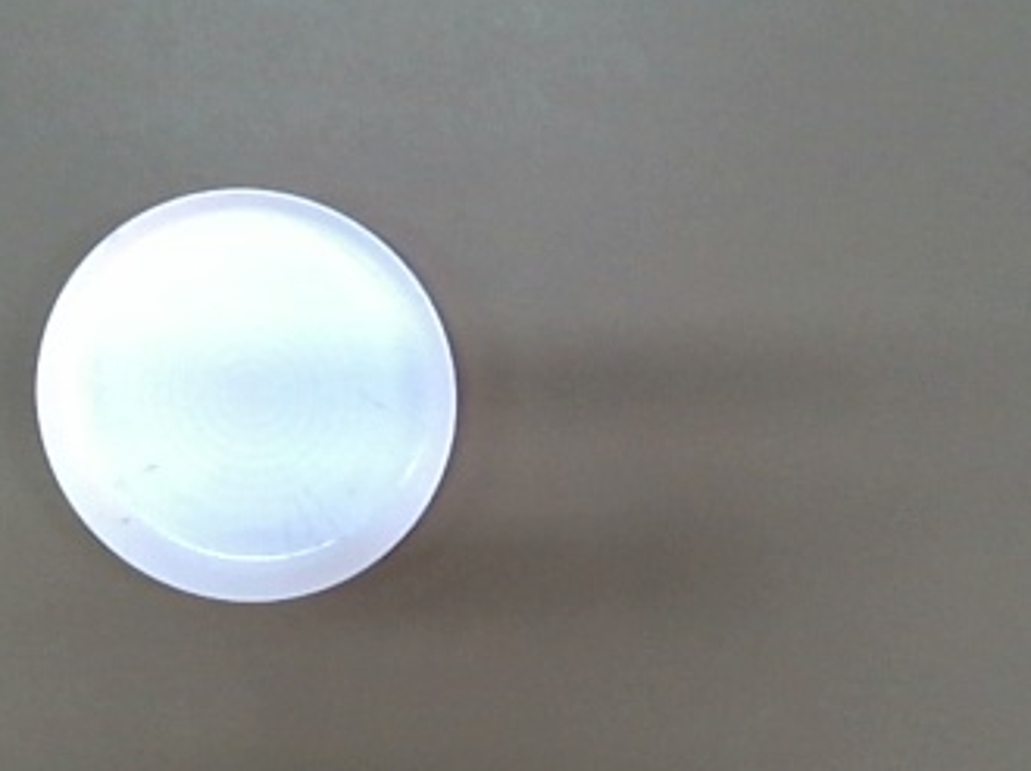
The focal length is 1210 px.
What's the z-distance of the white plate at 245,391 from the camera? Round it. ~55cm
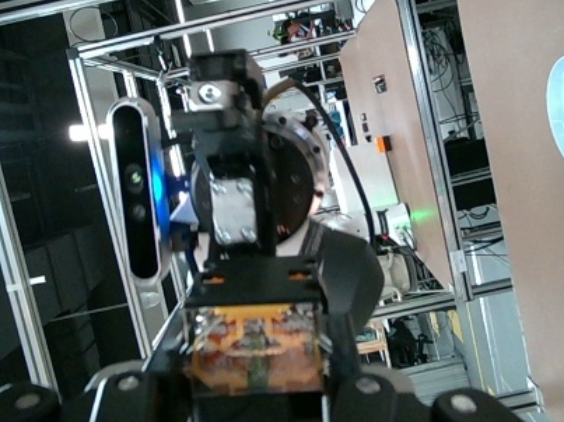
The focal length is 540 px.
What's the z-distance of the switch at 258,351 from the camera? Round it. ~13cm
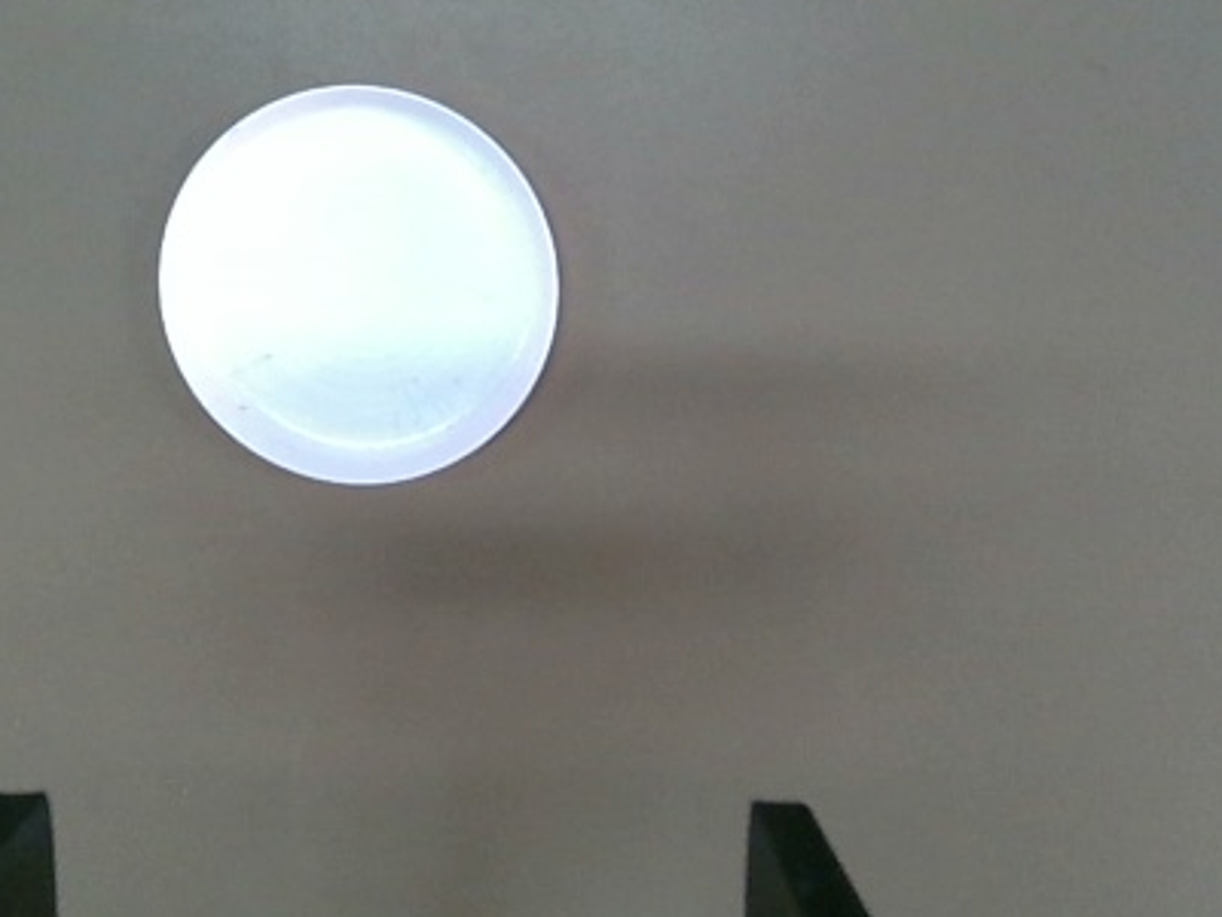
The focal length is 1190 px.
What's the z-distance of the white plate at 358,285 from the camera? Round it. ~56cm
